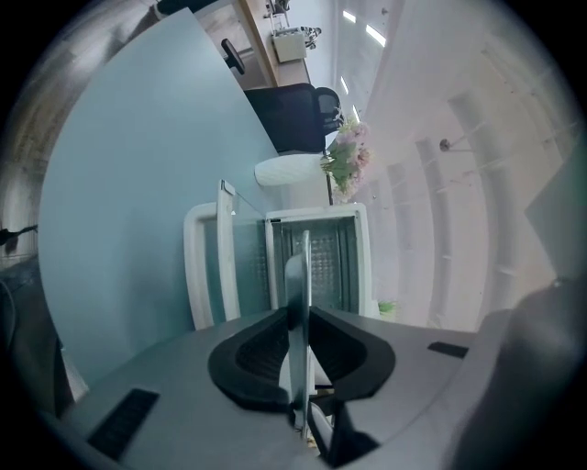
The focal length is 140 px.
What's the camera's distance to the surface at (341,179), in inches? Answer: About 11.9 inches.
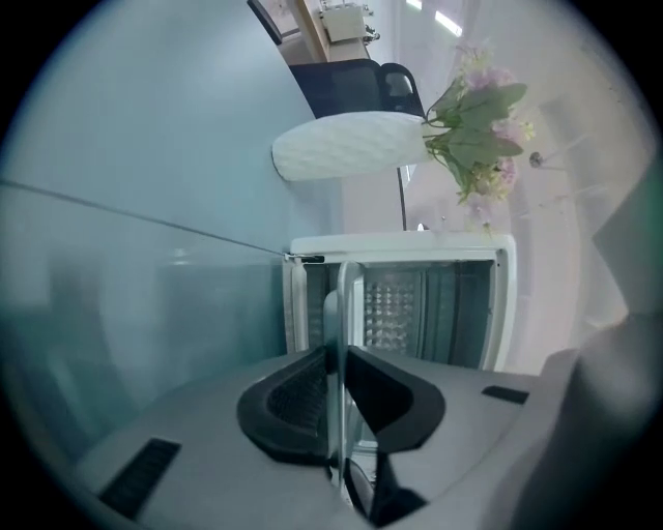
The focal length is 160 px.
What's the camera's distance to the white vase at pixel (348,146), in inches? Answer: About 5.4 inches.
